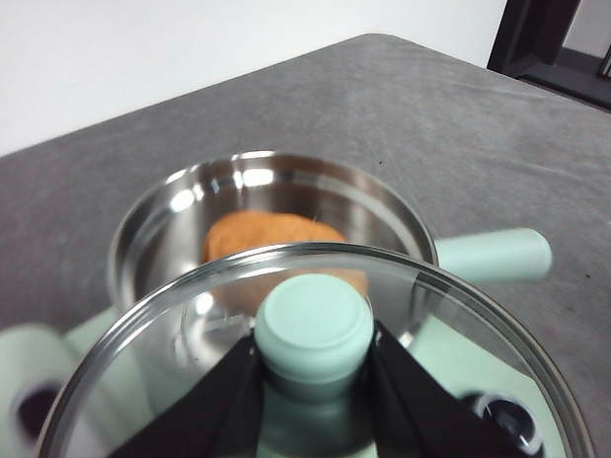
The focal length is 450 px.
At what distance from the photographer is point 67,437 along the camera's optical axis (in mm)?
130

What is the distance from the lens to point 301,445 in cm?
10.4

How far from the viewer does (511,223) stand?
1.517 ft

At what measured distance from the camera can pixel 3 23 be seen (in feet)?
1.43

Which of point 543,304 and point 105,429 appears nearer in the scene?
point 105,429

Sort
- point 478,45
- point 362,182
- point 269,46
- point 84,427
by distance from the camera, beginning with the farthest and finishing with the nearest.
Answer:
point 478,45, point 269,46, point 362,182, point 84,427

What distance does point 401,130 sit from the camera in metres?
0.59

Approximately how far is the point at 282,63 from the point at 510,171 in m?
0.40

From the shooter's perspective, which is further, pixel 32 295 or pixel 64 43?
pixel 64 43

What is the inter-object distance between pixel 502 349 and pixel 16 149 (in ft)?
1.77

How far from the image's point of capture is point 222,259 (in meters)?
0.16

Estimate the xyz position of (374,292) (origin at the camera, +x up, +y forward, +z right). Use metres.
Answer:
(-0.023, 0.163, 0.025)

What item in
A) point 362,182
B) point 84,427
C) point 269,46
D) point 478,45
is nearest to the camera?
point 84,427

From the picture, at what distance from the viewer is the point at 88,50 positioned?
50.9cm

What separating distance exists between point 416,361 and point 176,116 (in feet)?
1.81

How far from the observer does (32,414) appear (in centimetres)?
21.0

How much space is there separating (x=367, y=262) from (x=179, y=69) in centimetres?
52.8

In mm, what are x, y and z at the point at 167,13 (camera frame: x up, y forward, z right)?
(263, 554, -168)

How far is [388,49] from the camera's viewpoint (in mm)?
805

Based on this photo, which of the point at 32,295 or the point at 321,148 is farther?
the point at 321,148

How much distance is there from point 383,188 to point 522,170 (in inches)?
14.03

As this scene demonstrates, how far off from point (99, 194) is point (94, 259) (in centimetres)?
9.2

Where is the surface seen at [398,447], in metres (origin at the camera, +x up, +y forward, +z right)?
(-0.040, 0.082, 0.017)
